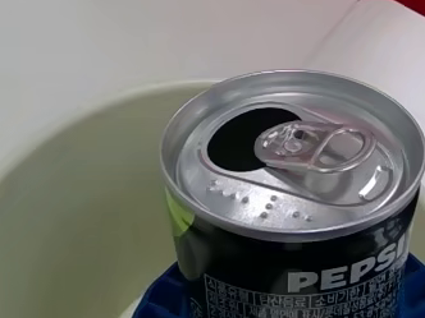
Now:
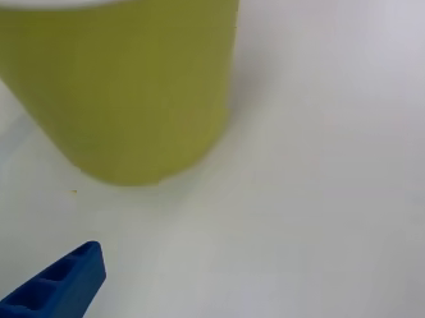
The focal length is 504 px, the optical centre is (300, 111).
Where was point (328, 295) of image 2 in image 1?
out of view
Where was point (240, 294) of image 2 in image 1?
out of view
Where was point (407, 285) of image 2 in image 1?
out of view
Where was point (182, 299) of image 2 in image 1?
out of view
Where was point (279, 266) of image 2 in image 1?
out of view
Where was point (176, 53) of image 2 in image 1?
out of view
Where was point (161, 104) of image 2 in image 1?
out of view
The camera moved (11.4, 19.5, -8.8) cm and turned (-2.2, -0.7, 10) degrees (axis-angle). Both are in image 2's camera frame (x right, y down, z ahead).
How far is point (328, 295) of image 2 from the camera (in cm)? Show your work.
Match in image 1: out of view, so can't triangulate
Estimated depth ≈ 38.6 cm
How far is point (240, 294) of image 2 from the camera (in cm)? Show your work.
Match in image 1: out of view, so can't triangulate
Estimated depth ≈ 38.1 cm
